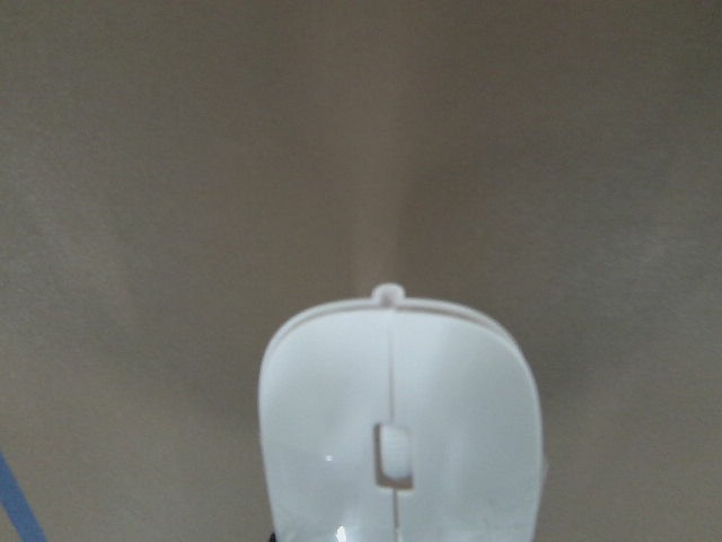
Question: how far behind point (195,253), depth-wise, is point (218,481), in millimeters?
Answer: 48 millimetres more distance.

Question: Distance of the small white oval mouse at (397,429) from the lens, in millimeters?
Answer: It's roughly 142 millimetres from the lens.

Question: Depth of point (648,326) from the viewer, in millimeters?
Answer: Looks like 151 millimetres.

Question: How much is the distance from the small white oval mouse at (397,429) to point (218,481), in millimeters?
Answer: Roughly 81 millimetres in a straight line.

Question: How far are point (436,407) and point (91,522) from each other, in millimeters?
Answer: Around 145 millimetres.

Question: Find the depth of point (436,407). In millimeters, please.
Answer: Its depth is about 142 millimetres.

